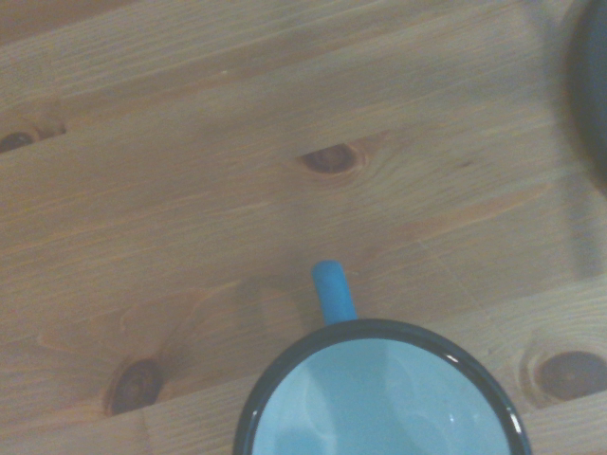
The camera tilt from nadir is 12°.
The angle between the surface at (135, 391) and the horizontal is 1°.
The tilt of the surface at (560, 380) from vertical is 89°.
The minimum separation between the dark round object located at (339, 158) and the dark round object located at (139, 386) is 4.5 inches.
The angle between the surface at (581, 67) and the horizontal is 48°.
